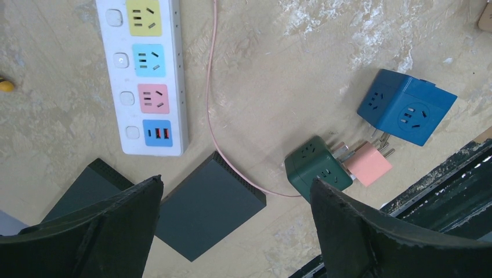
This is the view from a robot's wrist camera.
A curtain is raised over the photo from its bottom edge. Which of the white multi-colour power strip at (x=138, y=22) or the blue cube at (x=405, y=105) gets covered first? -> the blue cube
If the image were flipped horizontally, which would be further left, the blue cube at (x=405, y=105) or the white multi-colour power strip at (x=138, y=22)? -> the blue cube
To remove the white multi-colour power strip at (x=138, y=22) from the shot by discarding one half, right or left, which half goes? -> left
